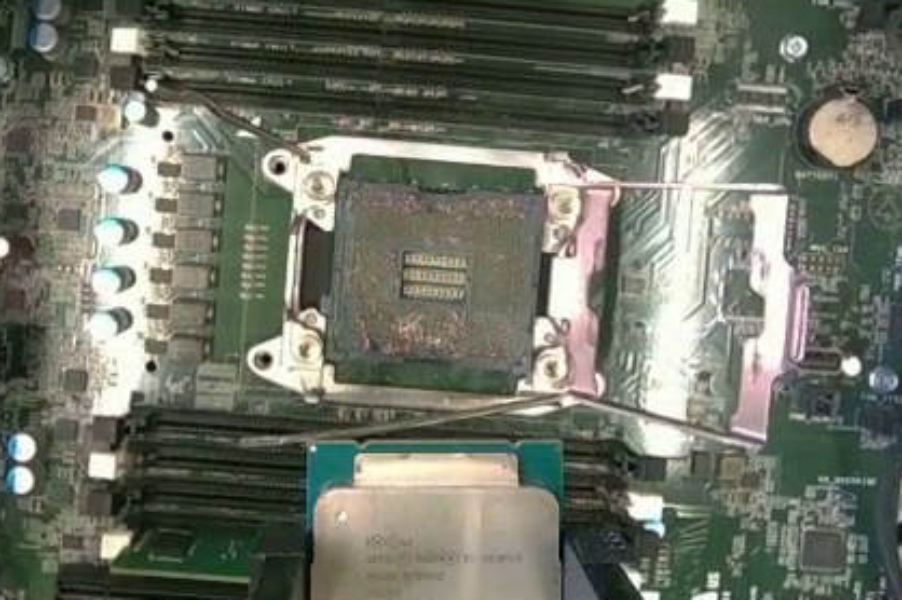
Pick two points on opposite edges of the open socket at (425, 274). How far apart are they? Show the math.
True size ≈ 8.7 cm
Opposite edges: (288, 264), (592, 288)
Size in pixels = √((592 − 288)² + (288 − 264)²) = 305 px
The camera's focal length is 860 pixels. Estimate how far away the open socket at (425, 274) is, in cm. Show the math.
Distance from the camera = focal length × true size ÷ size in pixels = 860 × 8.7 ÷ 305 = 24.5 cm
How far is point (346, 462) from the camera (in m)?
0.146
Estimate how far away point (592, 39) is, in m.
0.246
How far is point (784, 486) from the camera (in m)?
0.252
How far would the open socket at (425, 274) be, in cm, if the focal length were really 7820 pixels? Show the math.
Distance from the camera = focal length × true size ÷ size in pixels = 7820 × 8.7 ÷ 305 = 223.1 cm
